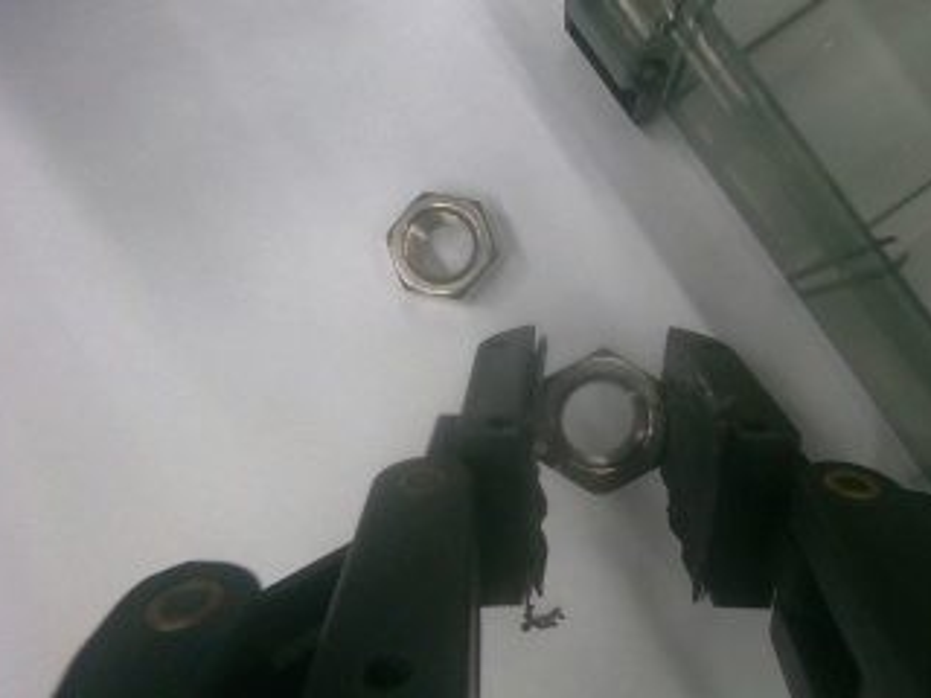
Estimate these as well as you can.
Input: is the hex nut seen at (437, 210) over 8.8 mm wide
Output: Yes
